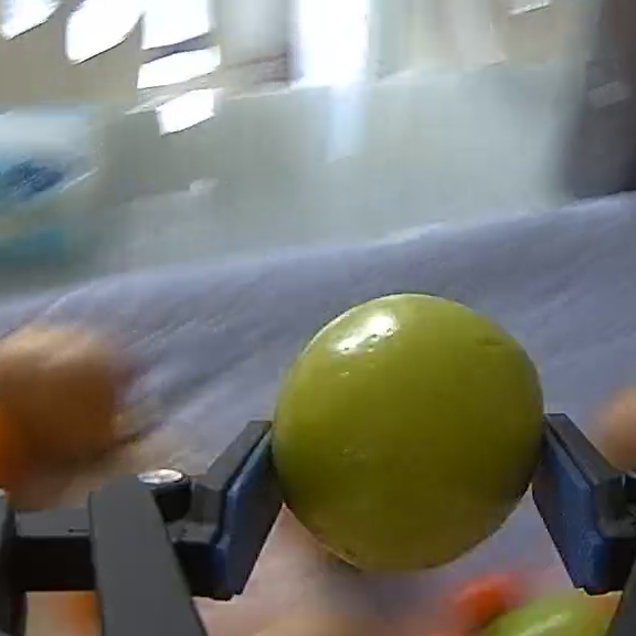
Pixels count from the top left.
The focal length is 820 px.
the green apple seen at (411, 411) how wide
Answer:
45 millimeters.
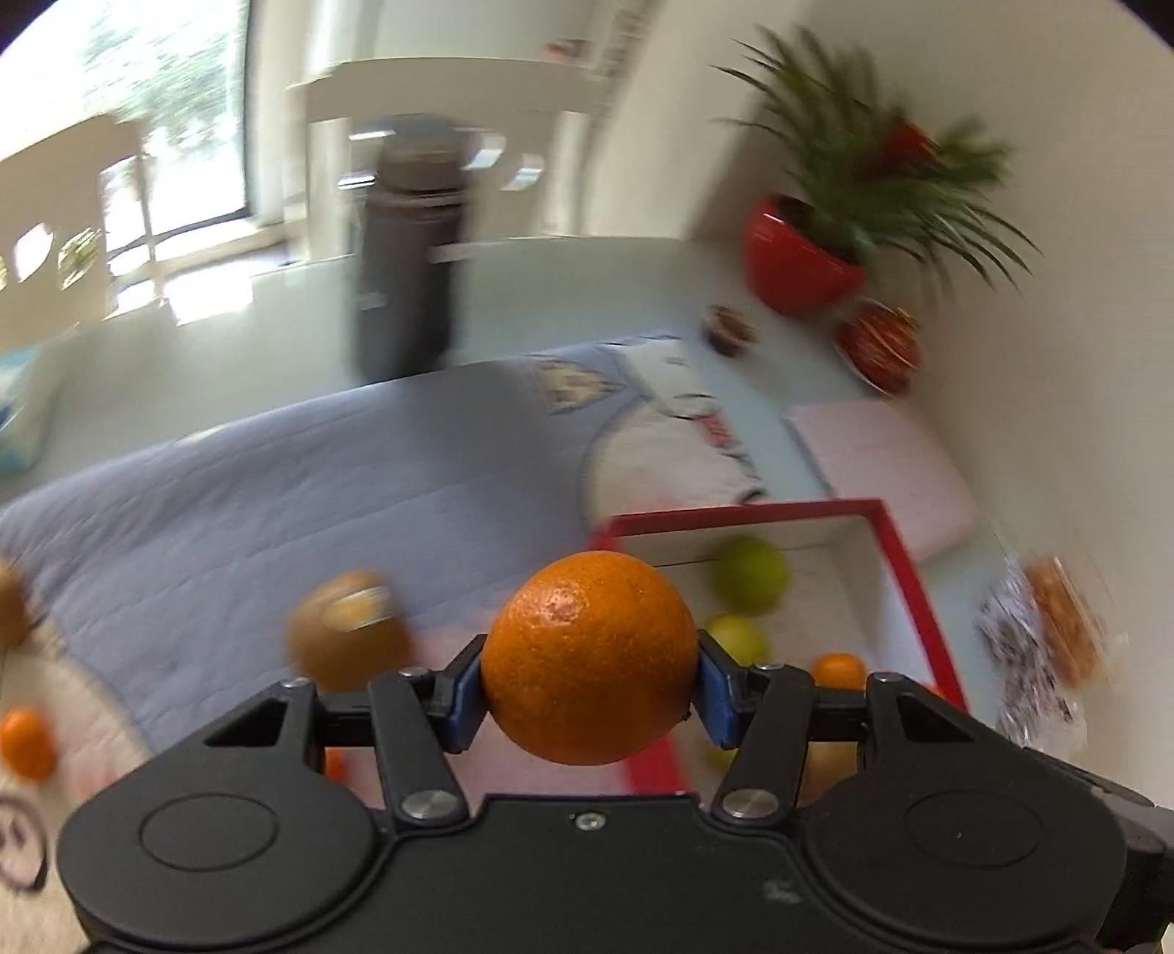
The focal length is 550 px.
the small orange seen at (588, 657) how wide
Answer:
50 millimeters.
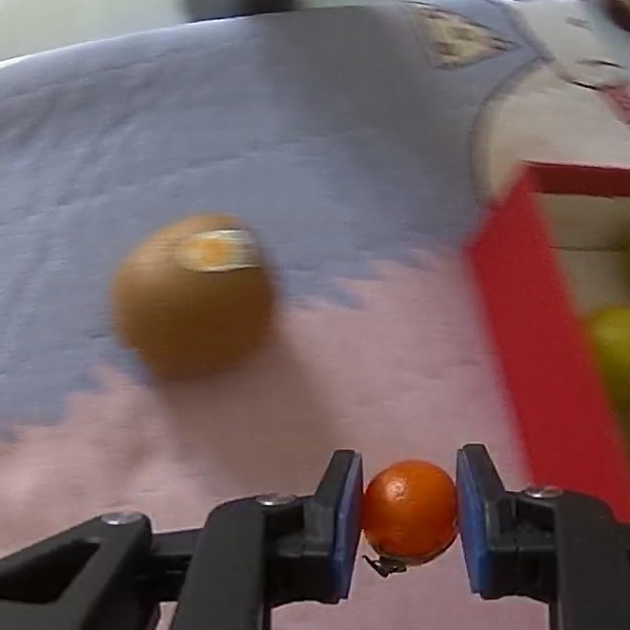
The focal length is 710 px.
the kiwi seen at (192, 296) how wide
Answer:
62 millimeters.
